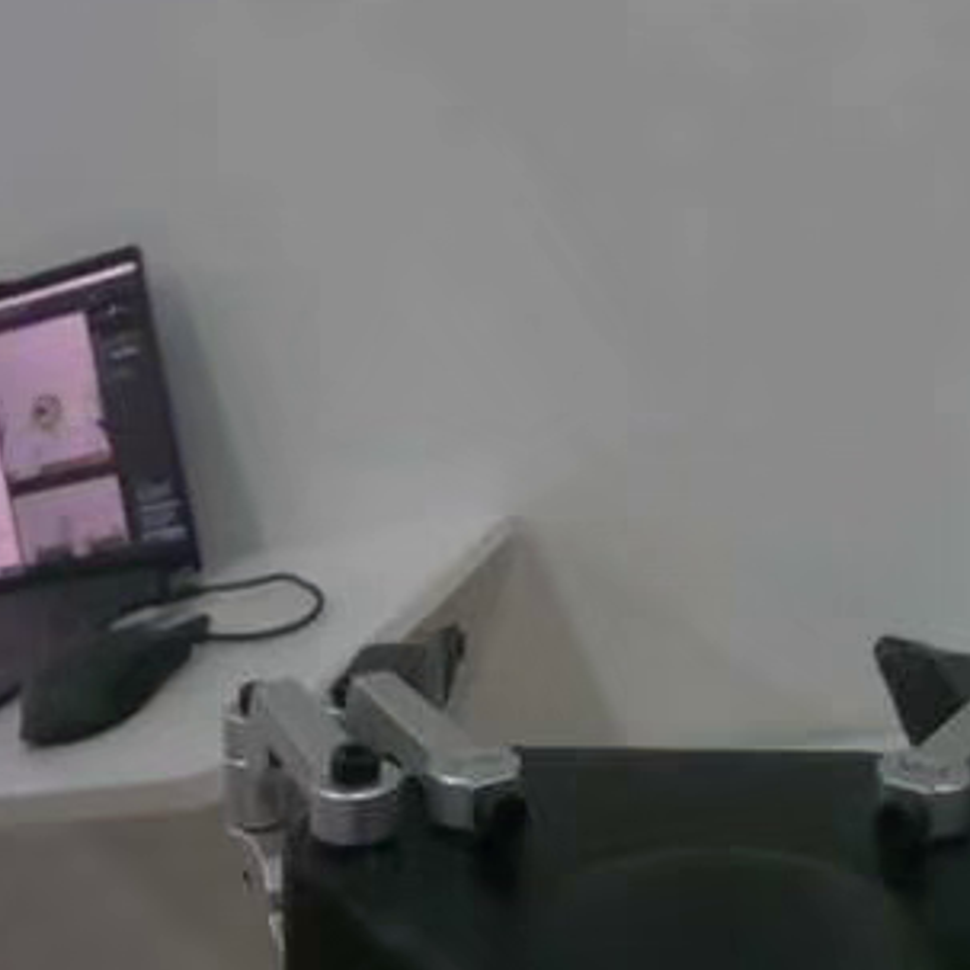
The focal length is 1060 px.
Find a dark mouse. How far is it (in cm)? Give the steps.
Pixel: (97, 683)
Edges: (22, 722), (205, 631)
Apparent span = √((205 − 22)² + (722 − 631)²) = 204 px
Physical span ≈ 11.3 cm
Depth = focal length × physical span ÷ apparent span = 1060 × 11.3 ÷ 204 = 58.7 cm
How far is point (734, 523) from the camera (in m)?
0.743
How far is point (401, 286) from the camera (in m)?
0.782
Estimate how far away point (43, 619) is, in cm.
74.5
